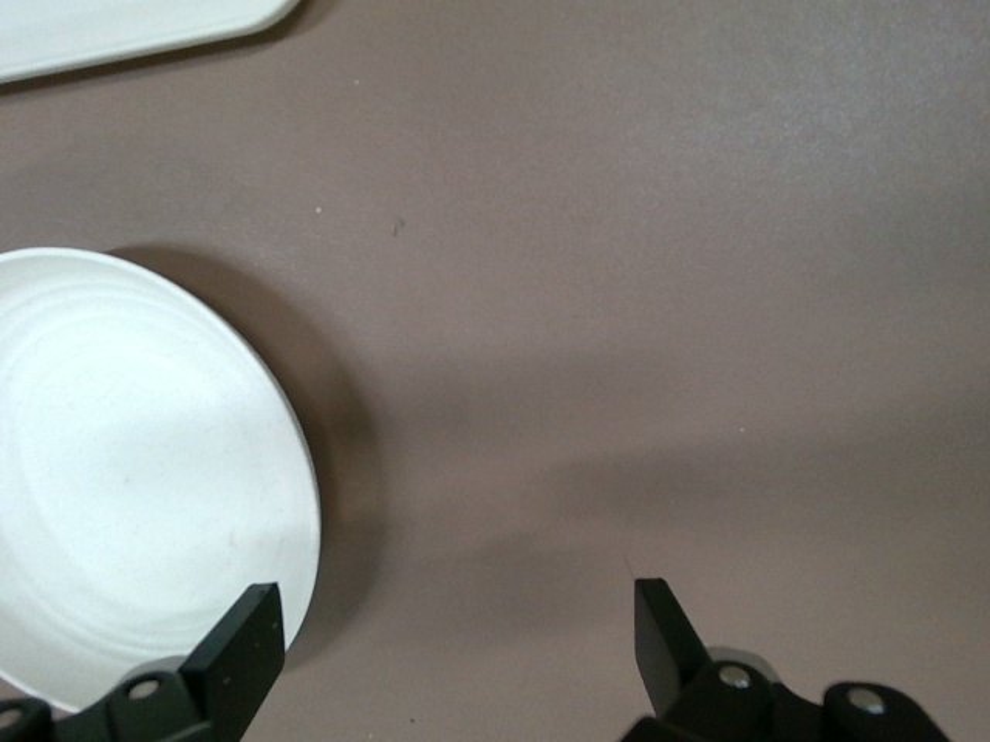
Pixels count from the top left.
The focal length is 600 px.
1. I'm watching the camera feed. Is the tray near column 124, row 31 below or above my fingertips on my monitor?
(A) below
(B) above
B
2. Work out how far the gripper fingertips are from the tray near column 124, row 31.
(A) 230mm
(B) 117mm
A
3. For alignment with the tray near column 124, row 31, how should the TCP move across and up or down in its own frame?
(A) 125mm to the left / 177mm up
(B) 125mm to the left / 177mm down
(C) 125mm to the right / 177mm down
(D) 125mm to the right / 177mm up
A
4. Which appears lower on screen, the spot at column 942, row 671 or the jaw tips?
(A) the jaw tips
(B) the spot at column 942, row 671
B
